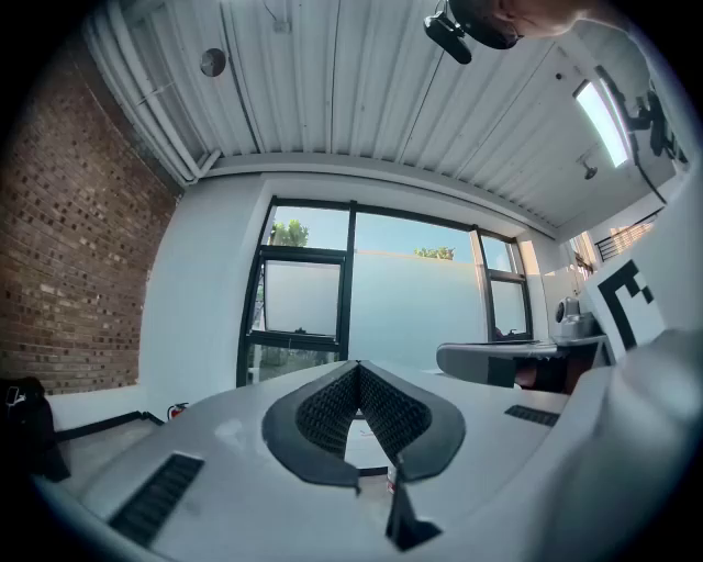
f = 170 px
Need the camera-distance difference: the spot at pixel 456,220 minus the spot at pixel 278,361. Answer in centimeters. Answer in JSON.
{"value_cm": 54}
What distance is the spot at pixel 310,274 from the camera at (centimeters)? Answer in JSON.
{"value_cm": 167}
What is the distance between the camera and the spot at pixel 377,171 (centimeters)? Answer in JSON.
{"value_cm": 149}
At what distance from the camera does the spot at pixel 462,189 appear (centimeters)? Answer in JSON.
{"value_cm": 160}
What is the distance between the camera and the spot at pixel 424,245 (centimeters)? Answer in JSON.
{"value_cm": 183}
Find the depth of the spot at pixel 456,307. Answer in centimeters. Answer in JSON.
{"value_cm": 166}
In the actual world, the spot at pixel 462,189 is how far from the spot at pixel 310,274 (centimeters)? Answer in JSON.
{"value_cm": 200}
